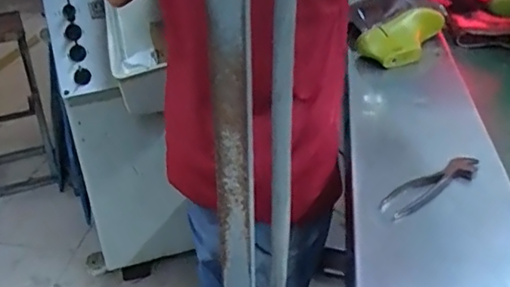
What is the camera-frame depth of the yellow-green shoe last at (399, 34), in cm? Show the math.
Edge pixels: (360, 56), (444, 17)
Physical span parallel to the image plane ≈ 21.6 cm
Apparent span = √((444 − 360)² + (56 − 17)²) = 93 px
Focal length ≈ 520 px
Distance = focal length × physical span ÷ apparent span = 520 × 21.6 ÷ 93 = 120.8 cm
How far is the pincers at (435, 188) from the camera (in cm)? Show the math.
Edge pixels: (382, 212), (478, 159)
Physical span parallel to the image plane ≈ 16.3 cm
Apparent span = √((478 − 382)² + (212 − 159)²) = 110 px
Distance = focal length × physical span ÷ apparent span = 520 × 16.3 ÷ 110 = 77.1 cm
